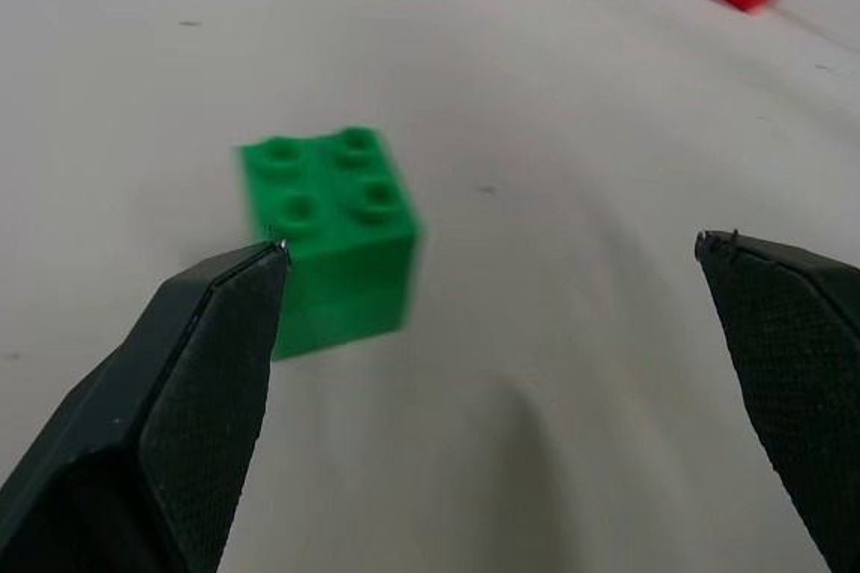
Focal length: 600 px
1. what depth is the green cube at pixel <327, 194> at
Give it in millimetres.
Roughly 124 millimetres.
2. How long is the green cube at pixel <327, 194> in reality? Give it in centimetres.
About 4.7 centimetres, I think.
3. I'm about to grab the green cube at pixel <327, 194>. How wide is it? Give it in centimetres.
2.6 centimetres or so.
